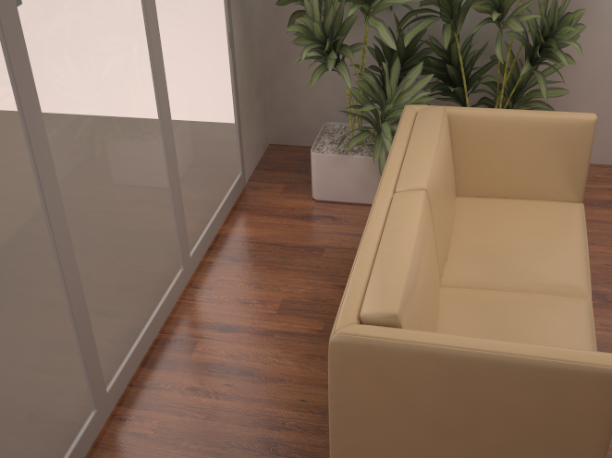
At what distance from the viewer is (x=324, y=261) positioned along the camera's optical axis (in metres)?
4.27

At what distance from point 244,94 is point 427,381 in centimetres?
274

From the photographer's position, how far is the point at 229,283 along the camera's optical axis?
162 inches

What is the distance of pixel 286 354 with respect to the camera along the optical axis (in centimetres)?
364

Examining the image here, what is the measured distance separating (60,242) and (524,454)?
5.56ft

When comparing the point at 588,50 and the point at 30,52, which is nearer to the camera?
the point at 30,52

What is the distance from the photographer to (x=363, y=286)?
2.71m

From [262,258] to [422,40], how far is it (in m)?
1.66

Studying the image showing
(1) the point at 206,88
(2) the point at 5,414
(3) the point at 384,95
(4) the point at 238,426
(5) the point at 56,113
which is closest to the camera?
(2) the point at 5,414

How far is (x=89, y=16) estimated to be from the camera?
9.51 ft

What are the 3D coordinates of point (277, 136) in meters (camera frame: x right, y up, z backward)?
(-0.19, 0.61, -5.44)

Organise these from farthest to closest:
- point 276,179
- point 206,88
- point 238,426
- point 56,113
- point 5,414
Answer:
point 276,179
point 206,88
point 238,426
point 56,113
point 5,414

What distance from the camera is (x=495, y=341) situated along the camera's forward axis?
2.45 metres

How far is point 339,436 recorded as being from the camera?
8.92 feet

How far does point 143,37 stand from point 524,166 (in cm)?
183

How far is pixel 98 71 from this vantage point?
300cm

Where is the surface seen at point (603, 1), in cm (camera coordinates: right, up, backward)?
(159, 122, -457)

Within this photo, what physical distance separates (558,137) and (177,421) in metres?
2.12

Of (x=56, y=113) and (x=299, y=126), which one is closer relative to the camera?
(x=56, y=113)

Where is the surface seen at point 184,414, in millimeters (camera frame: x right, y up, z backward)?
(-505, -771, -3334)

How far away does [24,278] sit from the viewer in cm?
260

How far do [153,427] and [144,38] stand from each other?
1602 millimetres

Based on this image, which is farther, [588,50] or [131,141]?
[588,50]
